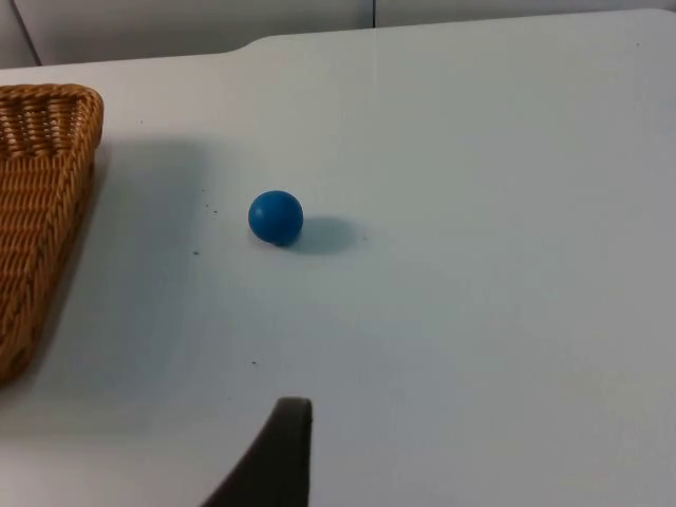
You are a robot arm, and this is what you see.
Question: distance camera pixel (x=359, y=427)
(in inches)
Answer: The camera is 16.4 inches from pixel (x=359, y=427).

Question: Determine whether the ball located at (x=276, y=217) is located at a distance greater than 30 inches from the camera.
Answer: No

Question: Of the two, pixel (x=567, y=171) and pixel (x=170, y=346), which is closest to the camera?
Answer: Pixel (x=170, y=346) is nearer.

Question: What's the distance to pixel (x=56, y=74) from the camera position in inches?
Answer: Estimated at 27.7 inches.

